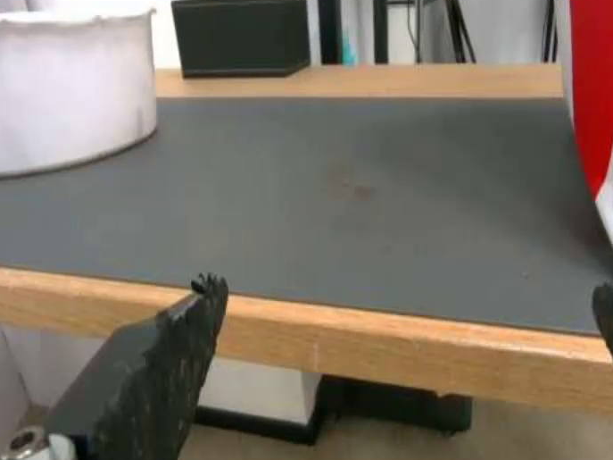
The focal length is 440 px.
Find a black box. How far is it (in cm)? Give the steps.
Location: (252, 36)
Edge pixels: (177, 41), (308, 32)
Apparent size = sqrt((308 - 177)^2 + (41 - 32)^2) = 131 px
Actual size: about 22.5 cm
Distance = focal length * actual size / apparent size = 440 * 22.5 / 131 = 75.6 cm
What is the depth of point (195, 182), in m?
0.369
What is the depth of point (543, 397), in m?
0.197
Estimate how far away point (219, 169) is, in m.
0.390
